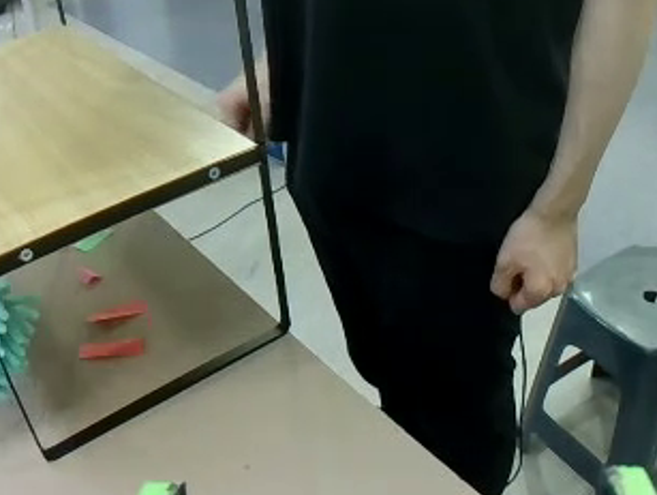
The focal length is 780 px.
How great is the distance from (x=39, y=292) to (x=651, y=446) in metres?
1.030

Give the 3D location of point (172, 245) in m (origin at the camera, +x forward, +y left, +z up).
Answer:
(0.707, 0.145, 0.002)

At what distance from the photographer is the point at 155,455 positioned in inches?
19.59

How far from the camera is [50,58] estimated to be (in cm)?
67.9

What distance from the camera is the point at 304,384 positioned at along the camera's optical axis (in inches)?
21.38

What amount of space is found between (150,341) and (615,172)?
6.745 ft

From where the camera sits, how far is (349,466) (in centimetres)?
48.0

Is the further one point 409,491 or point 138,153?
point 138,153

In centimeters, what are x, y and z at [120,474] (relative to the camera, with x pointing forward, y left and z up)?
(48.5, 13.9, -15.0)

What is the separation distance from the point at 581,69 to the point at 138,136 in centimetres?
32.5

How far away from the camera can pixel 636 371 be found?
1.161 m

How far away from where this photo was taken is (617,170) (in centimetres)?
234.9

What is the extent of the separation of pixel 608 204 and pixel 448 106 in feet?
5.844

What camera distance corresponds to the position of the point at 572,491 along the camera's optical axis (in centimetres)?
135.0

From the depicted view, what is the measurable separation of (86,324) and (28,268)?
115 mm

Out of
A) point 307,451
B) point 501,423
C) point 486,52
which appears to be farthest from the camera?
point 501,423

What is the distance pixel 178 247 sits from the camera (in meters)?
0.702

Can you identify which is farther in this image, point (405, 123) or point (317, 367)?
point (405, 123)

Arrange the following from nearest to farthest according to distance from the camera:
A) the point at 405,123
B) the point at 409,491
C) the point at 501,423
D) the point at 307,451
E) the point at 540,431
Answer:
the point at 409,491 → the point at 307,451 → the point at 405,123 → the point at 501,423 → the point at 540,431

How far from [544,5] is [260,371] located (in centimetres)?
33.9

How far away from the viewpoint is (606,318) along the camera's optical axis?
120.7cm

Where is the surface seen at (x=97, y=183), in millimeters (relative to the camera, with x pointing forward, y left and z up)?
(479, 148, 41)

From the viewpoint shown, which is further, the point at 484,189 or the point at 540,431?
the point at 540,431
